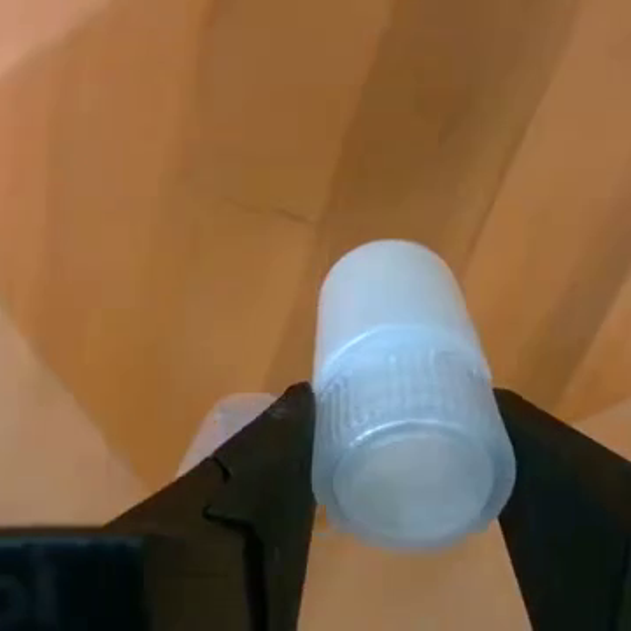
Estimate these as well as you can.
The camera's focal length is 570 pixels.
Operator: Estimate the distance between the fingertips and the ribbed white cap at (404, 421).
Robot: 22 mm.
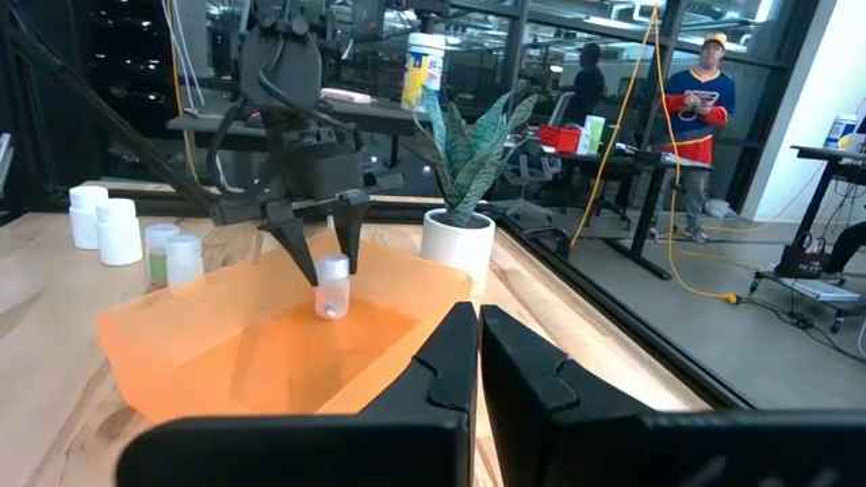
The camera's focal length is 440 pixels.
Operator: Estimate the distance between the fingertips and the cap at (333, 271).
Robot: 340 mm.
